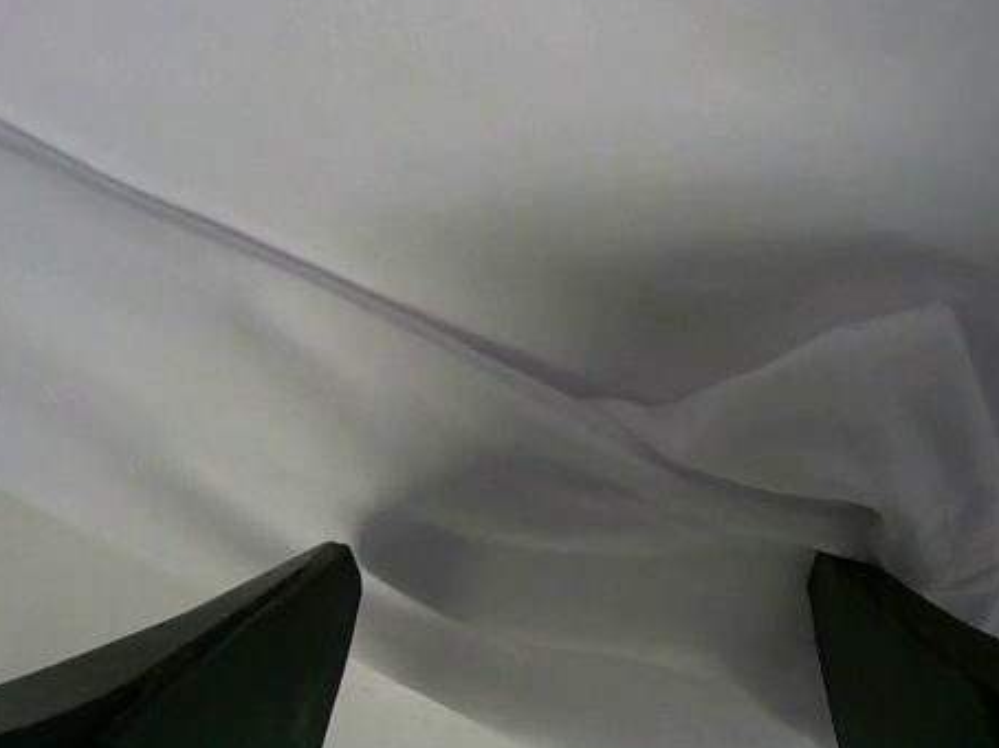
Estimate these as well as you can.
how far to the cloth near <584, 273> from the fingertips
Distance from the claw tips to the cloth near <584, 273> is estimated at 5.1 cm.
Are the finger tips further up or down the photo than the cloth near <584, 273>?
In the photo, the finger tips appear further down.
